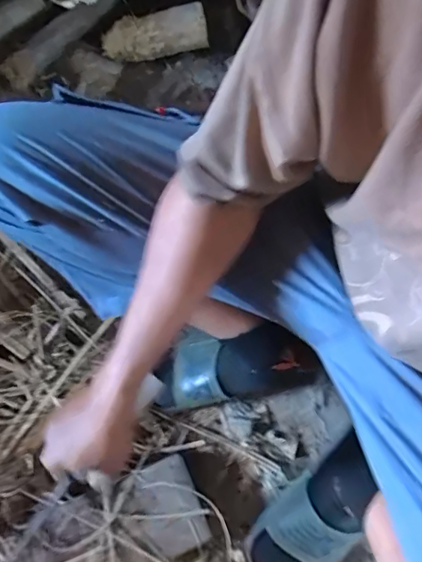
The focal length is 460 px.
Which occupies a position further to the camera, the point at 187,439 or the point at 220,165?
the point at 187,439

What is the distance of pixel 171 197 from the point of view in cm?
42.1

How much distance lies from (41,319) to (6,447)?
0.18 meters

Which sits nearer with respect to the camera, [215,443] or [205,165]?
[205,165]

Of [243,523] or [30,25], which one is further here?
[30,25]

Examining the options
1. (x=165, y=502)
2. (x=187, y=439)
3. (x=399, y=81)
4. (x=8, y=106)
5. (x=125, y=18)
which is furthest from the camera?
(x=125, y=18)

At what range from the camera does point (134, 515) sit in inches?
25.97

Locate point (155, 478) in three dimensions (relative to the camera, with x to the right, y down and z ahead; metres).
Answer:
(-0.079, 0.277, 0.674)

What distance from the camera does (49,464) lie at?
0.49 metres

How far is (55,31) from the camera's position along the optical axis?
2.608 feet

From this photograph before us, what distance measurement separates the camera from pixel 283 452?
2.366 feet

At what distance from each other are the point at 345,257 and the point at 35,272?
0.53 meters

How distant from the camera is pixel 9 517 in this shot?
2.206 ft

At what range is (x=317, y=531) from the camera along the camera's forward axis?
0.66 meters

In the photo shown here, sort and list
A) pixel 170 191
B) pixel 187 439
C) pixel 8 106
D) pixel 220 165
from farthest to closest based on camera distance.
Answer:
pixel 187 439, pixel 8 106, pixel 170 191, pixel 220 165

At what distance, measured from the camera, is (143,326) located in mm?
434

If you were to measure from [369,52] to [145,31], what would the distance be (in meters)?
0.73

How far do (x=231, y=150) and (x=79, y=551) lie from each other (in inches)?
23.04

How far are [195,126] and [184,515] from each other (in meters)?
0.52

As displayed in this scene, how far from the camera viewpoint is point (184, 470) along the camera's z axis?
687mm

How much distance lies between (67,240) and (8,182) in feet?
0.27

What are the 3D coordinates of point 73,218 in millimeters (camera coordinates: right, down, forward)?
(-140, -65, 460)

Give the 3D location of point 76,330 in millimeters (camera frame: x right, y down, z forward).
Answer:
(-206, 73, 705)
